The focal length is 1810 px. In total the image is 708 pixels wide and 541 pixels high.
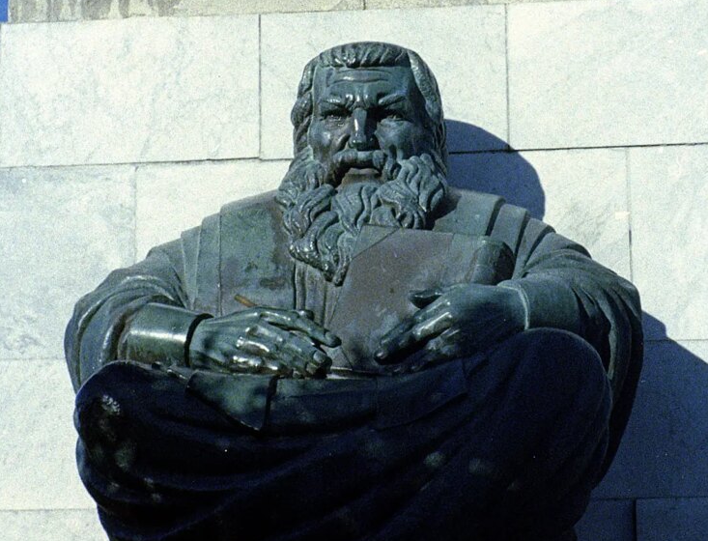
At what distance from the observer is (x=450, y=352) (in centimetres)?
704

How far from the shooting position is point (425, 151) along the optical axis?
8.41 metres

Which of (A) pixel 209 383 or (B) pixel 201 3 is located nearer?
(A) pixel 209 383

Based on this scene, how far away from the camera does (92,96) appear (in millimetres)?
9584

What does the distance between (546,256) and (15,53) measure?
333 centimetres

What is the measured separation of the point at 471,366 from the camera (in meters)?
6.87

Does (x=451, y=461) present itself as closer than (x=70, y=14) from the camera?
Yes

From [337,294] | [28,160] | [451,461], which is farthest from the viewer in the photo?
[28,160]

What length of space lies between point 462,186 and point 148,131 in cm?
168

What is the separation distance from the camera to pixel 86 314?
7834 mm

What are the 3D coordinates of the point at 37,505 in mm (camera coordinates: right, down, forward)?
(-1581, 1174, 9085)

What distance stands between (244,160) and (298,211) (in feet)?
4.28

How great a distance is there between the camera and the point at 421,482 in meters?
6.71

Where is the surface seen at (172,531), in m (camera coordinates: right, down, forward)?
(-0.68, 0.98, 6.82)

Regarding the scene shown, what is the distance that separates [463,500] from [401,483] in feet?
0.78

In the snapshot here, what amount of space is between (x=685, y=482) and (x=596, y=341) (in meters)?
1.53

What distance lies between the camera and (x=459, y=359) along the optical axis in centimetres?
695

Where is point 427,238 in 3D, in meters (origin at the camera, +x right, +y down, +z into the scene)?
(0.32, -0.14, 7.77)

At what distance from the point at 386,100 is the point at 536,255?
1.03m

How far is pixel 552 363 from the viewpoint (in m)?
6.82

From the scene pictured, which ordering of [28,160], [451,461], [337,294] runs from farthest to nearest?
[28,160] > [337,294] > [451,461]

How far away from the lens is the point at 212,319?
24.6ft

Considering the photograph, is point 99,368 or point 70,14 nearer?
point 99,368
